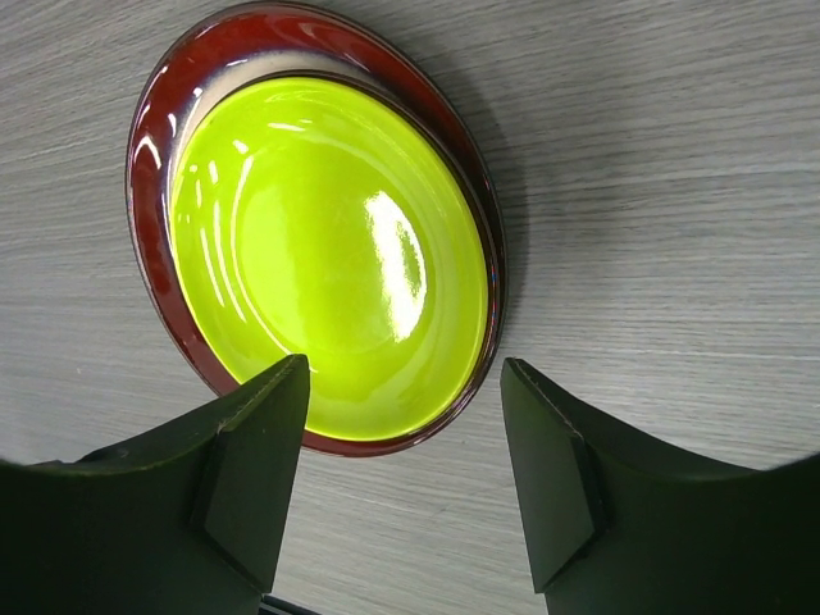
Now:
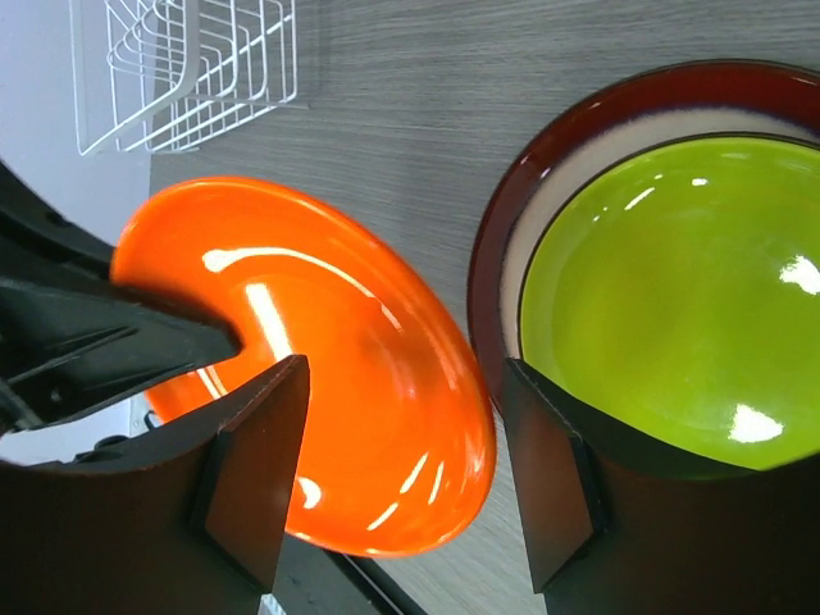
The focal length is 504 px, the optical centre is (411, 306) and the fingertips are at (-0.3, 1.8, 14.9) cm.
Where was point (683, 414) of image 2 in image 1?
[351, 345]
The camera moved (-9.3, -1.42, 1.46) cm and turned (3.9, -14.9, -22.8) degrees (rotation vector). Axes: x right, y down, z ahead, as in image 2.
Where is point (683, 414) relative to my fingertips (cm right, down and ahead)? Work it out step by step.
In image 1: (351, 345)
Lens distortion: small
Corrected for the turn = (351, 345) rotated by (-3.9, 14.9, 22.8) degrees = (462, 378)
Shift in x = 462 - 683 = -221 px
Pixels from centre = 462 - 411 = 51 px
Depth = (focal length * move right - pixels from centre * move ahead) / shift = (504 * (-9.3) - 51 * 1.46) / (-221) = (-4687.2 - 74.46) / (-221) = -4761.66 / (-221) = 21.5 cm
Right of the camera = (x - centre x) * depth / focal length = (683 - 411) * 21.5 / 504 = 11.6 cm
Down from the camera = (y - centre y) * depth / focal length = (414 - 306) * 21.5 / 504 = 4.6 cm
Offset = (right, down, depth) - fingertips = (11.6, 4.6, 21.5) - (-0.3, 1.8, 14.9) = (11.9, 2.8, 6.6) cm
Would the fingertips close on that exact spot? no
